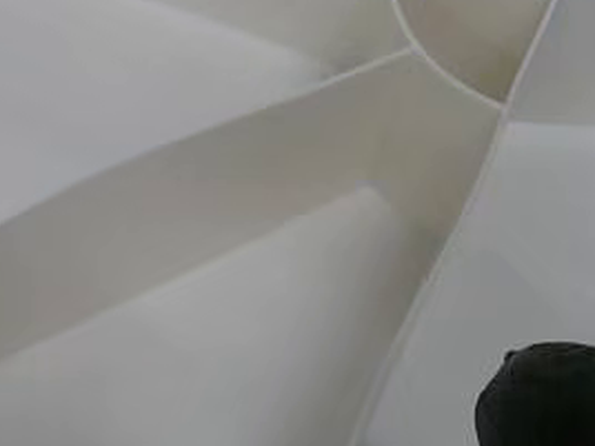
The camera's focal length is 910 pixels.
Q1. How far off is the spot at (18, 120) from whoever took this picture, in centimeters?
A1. 18.3

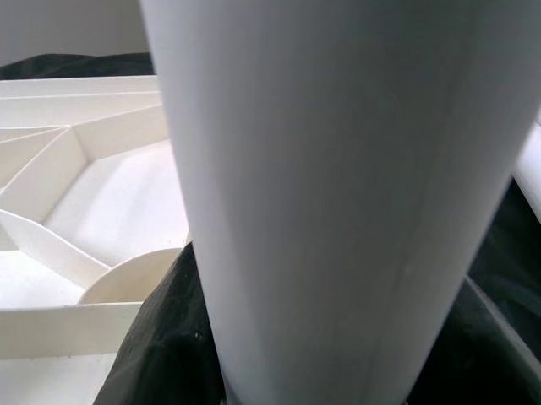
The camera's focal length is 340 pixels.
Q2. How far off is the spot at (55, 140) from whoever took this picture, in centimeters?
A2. 27.2

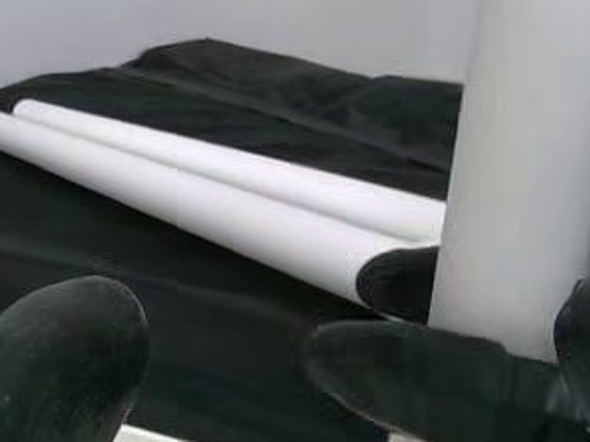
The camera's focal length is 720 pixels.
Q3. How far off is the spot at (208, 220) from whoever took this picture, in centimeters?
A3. 34.1

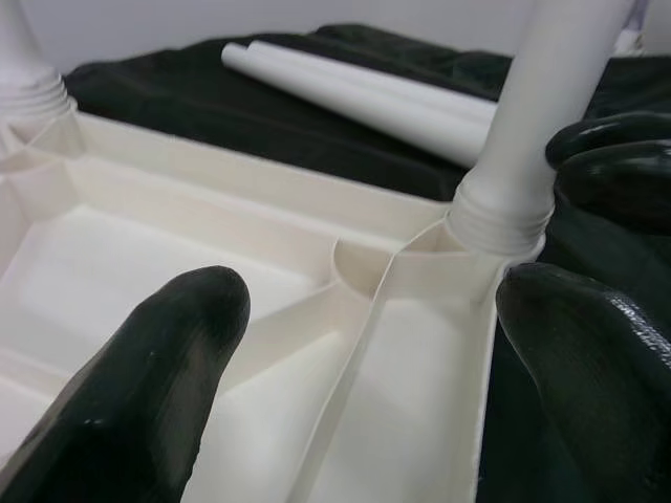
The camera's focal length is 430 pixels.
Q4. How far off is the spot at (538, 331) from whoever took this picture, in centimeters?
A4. 8.4

